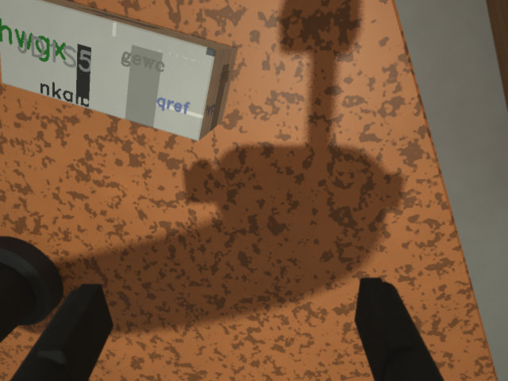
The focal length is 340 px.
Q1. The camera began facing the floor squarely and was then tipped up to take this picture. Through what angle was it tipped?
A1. 25°

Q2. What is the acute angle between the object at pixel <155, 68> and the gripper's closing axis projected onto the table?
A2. 16°

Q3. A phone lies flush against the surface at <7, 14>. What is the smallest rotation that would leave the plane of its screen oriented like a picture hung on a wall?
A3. 90°

